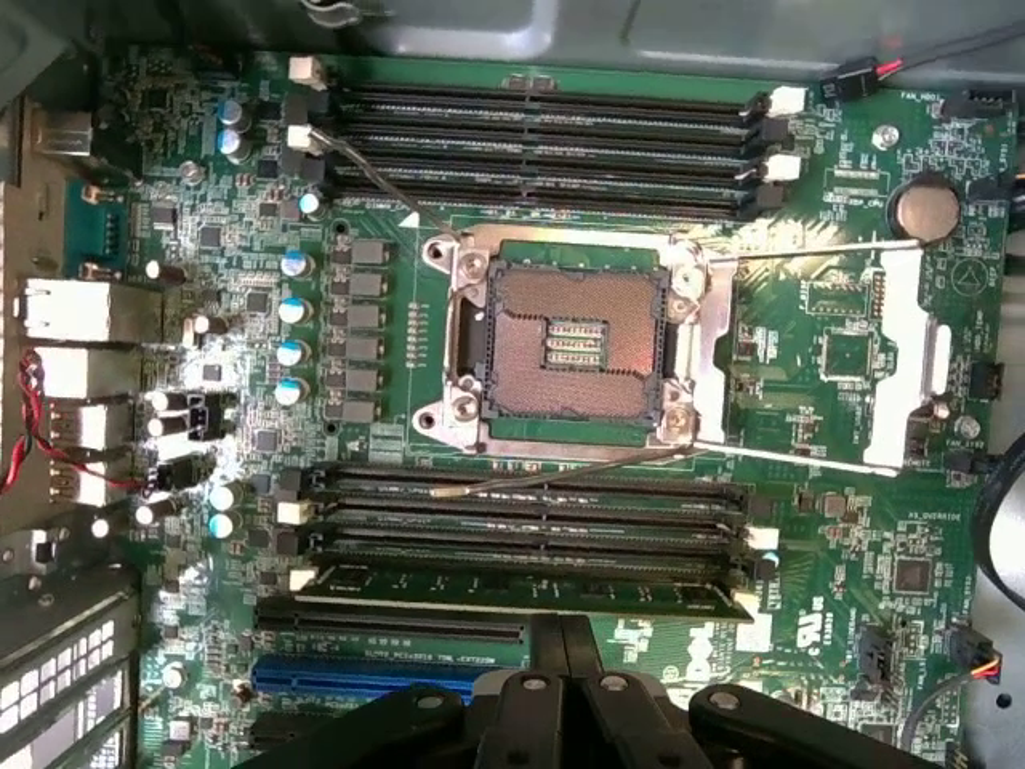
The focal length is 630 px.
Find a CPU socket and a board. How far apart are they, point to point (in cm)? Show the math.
CPU socket: pixel (606, 345), depth ≈ 20.9 cm
Board: pixel (849, 527), depth ≈ 21.4 cm
Difference across the image ≈ 10.5 cm
Depth difference = 21.4 - 20.9 = 0.5 cm
Straight-line distance = sqrt(difference across the image^2 + depth difference^2) = sqrt(10.5^2 + 0.5^2) = 10.5 cm
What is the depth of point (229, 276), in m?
0.210
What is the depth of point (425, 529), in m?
0.213
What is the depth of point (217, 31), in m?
0.195
